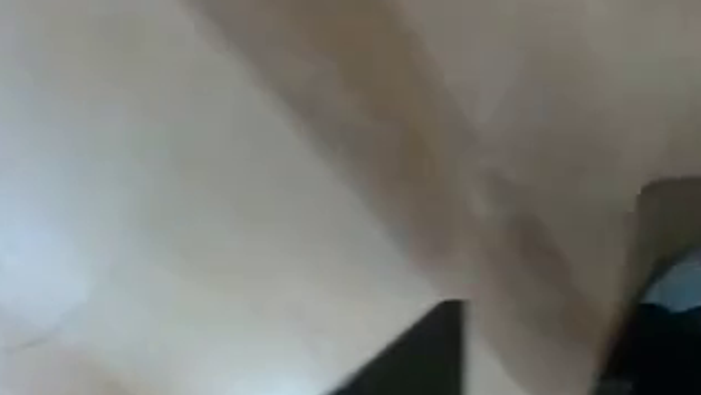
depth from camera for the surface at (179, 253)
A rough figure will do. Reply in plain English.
Somewhere near 4 inches.

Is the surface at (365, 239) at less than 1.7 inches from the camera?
Nope.

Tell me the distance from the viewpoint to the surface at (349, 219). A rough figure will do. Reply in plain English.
The camera is 4 inches from the surface at (349, 219).

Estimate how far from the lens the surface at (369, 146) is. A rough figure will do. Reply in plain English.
Its depth is about 4 inches.

